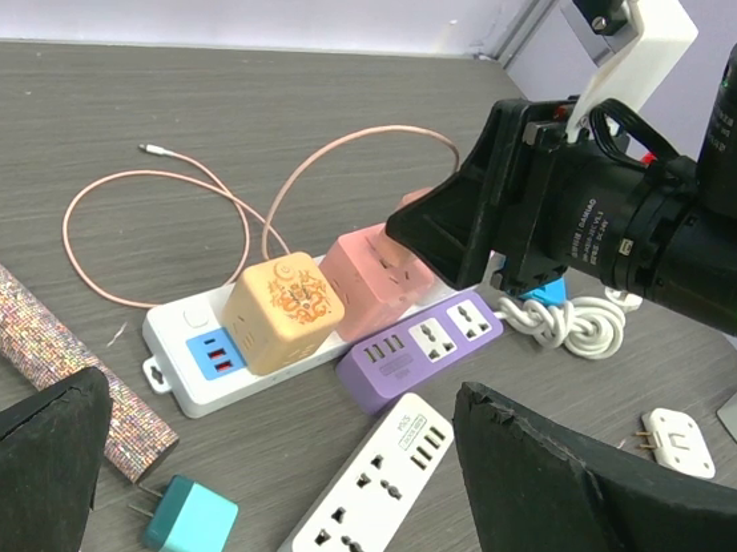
> Suppose the robot is aiming for the teal plug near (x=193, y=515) but is positioned above the white power strip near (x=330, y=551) by mistake. To fix this, should it move left or right?
[A] right
[B] left
[B]
> To increase the gap between the white power strip and the teal plug by moving only the white power strip, do I sweep it right or left in the image?
[A] right
[B] left
[A]
